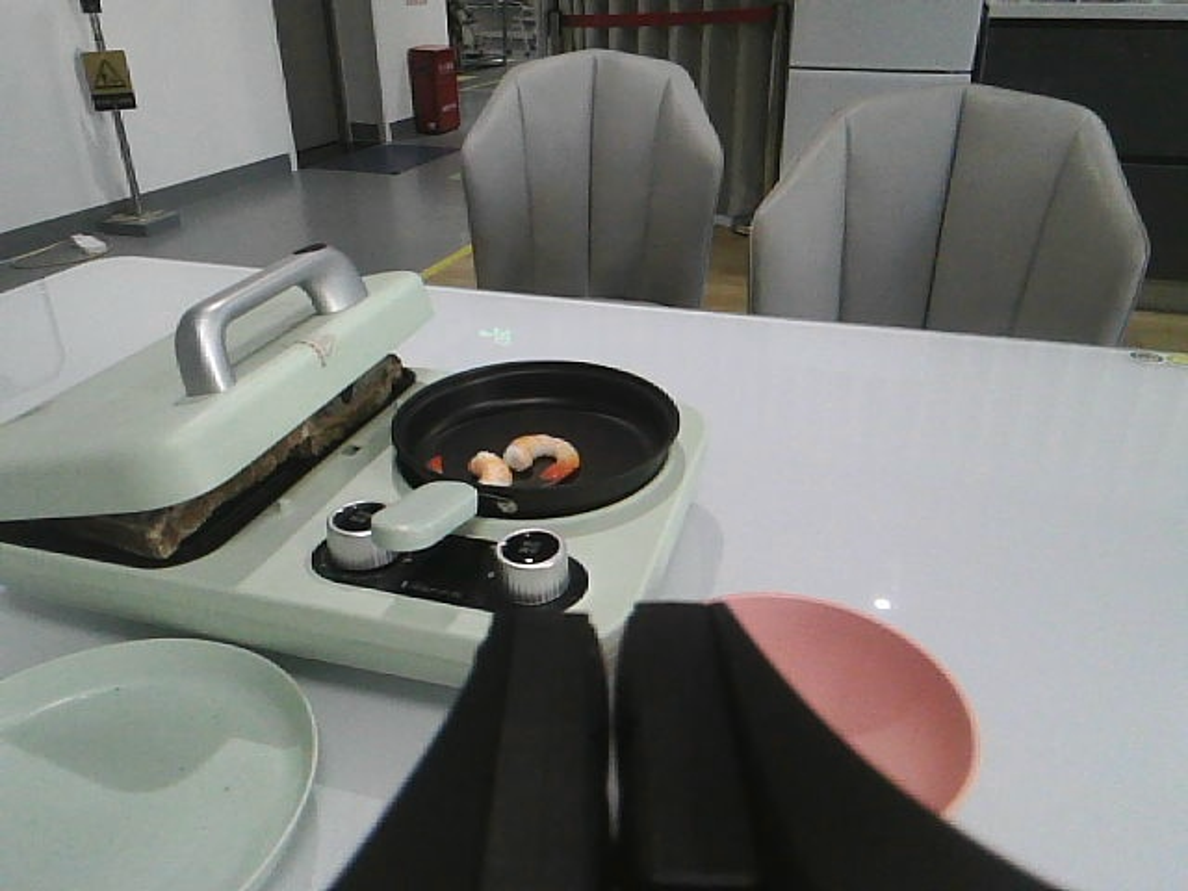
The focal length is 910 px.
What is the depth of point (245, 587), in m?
0.412
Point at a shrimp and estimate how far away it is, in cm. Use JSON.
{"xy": [529, 446], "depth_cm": 51.4}
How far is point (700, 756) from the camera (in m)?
0.083
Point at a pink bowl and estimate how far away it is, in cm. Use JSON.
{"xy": [877, 687], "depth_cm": 38.7}
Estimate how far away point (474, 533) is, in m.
0.445
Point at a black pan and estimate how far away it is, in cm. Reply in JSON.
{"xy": [617, 416], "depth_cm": 56.2}
